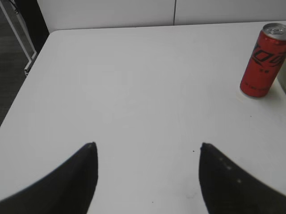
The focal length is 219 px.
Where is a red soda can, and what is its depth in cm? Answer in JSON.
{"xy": [263, 60], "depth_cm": 38.1}
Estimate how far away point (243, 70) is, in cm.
49.9
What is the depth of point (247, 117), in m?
0.41
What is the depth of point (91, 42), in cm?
61.2
